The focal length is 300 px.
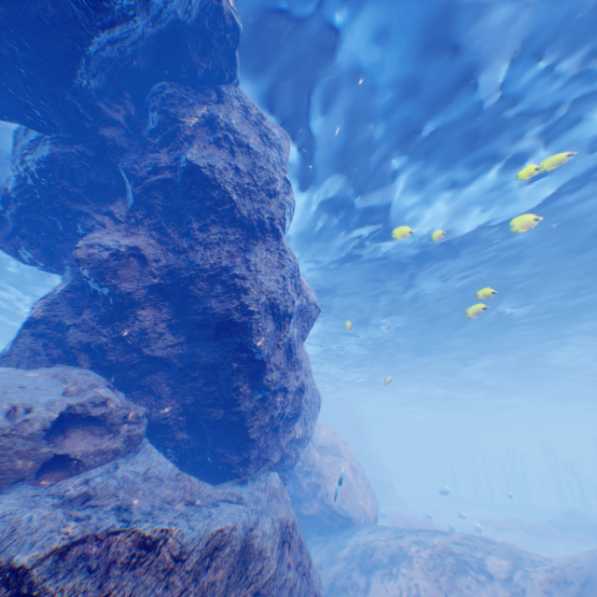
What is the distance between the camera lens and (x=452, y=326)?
20625 mm

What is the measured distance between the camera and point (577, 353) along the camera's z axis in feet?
77.6

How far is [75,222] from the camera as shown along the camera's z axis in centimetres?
716

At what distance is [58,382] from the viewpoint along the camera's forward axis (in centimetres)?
563

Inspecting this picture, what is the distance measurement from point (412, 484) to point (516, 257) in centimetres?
8449

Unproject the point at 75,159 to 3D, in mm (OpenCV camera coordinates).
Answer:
(-4906, -3042, 6555)

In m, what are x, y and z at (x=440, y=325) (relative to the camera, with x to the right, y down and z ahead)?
(9.75, 1.82, 20.47)

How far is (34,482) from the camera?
465cm

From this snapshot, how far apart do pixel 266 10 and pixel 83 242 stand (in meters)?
6.41

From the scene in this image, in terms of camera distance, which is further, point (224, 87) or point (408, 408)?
point (408, 408)

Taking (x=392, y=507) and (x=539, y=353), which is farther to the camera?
(x=392, y=507)

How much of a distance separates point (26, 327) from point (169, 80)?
639 cm

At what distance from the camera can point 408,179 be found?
1024 centimetres

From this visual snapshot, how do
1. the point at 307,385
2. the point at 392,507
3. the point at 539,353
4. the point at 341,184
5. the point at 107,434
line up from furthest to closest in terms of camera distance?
the point at 392,507 → the point at 539,353 → the point at 307,385 → the point at 341,184 → the point at 107,434

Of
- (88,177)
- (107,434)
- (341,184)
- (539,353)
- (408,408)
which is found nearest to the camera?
(107,434)

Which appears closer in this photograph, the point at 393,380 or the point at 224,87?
the point at 224,87

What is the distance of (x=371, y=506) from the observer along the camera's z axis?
14516 mm

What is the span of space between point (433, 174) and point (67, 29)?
384 inches

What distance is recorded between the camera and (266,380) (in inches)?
273

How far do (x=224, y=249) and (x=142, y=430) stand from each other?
14.0 feet

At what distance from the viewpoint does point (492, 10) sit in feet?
20.9

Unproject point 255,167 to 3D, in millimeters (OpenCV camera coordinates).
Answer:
(-1031, -3115, 7094)

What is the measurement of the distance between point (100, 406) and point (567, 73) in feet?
42.3
